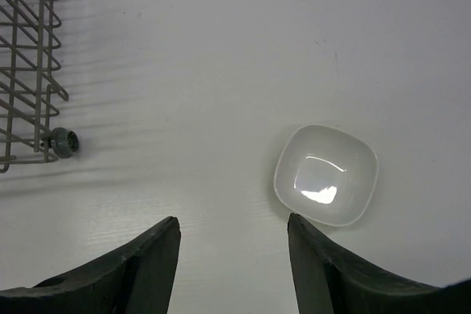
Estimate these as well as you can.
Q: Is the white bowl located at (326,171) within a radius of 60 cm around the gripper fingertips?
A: Yes.
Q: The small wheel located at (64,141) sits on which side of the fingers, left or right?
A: Left.
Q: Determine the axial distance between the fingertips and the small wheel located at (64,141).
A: 18.0 cm.
